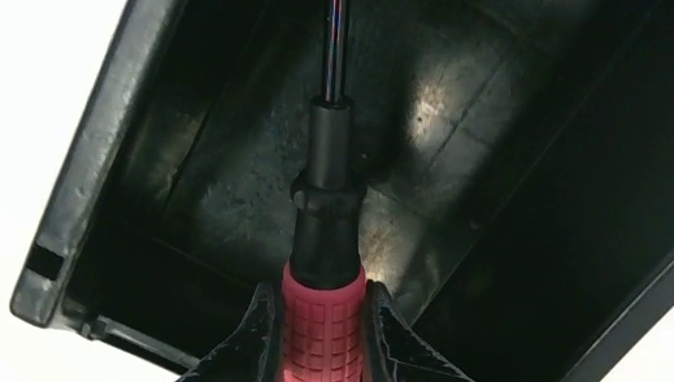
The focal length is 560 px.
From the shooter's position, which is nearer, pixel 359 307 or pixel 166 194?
pixel 359 307

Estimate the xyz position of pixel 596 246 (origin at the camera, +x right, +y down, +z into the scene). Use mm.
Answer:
(65, 14, 139)

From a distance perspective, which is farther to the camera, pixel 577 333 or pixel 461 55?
pixel 461 55

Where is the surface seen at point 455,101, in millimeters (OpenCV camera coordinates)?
(37, -27, 178)

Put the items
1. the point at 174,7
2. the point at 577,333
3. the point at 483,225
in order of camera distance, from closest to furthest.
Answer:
1. the point at 174,7
2. the point at 577,333
3. the point at 483,225

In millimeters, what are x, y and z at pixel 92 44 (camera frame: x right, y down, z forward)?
(-75, -44, 174)

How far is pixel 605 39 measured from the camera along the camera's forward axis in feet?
0.540

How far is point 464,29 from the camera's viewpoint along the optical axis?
0.559 ft

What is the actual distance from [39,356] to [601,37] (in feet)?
0.749

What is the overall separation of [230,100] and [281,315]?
85 mm

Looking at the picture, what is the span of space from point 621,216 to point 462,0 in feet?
0.250

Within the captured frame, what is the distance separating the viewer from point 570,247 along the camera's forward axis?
0.485ft

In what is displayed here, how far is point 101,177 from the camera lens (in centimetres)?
12.3

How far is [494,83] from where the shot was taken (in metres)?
0.175

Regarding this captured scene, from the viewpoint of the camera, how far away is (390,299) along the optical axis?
0.413ft

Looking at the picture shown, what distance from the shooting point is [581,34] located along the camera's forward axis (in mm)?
168

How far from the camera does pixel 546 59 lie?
0.563ft

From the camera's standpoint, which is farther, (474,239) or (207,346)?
(474,239)

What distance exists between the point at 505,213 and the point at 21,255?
0.171 m

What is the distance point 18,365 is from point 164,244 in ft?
0.290

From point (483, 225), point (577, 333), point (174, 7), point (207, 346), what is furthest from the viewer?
point (483, 225)

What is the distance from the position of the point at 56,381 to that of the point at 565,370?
0.192 metres

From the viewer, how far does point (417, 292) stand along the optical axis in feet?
0.655
